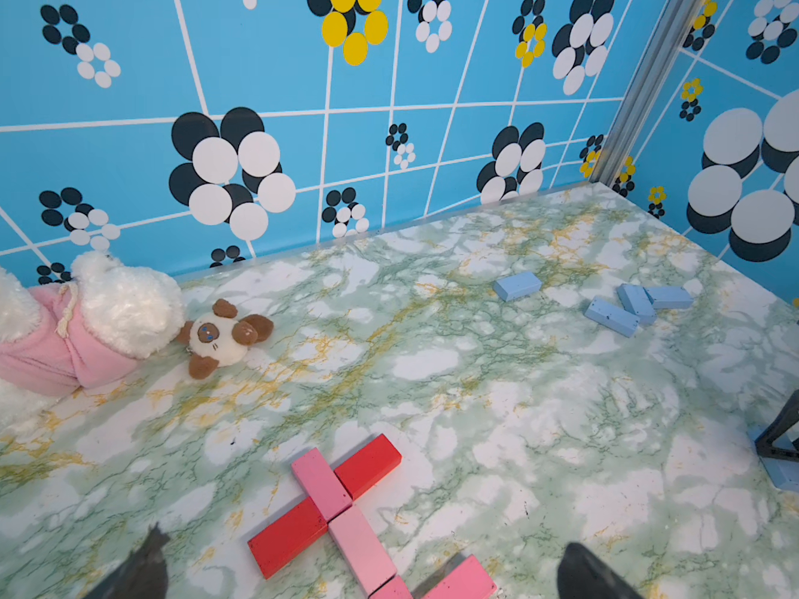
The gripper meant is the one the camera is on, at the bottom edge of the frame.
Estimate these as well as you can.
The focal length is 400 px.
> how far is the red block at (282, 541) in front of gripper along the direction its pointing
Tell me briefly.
16.7 cm forward.
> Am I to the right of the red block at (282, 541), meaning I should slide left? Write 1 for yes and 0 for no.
1
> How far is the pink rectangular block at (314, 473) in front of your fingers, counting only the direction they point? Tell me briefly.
That'd be 22.1 cm.
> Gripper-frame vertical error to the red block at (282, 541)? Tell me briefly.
You'd move 20.9 cm down.
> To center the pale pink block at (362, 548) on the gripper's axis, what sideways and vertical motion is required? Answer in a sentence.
The gripper should go 0.6 cm to the right and 21.5 cm down.
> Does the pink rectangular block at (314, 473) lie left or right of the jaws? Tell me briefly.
Confirmed: left.
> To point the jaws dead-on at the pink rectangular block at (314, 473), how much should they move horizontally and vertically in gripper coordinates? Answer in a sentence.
It's 3.8 cm to the left and 19.0 cm down in the gripper's frame.
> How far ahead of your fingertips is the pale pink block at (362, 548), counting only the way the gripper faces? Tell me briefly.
16.5 cm or so.
